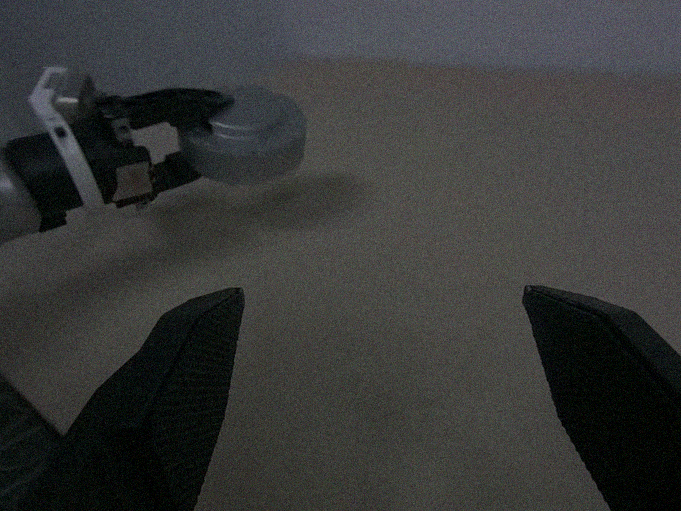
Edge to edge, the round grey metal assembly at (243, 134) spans 82 mm.
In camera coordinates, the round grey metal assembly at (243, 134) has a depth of 267 mm.
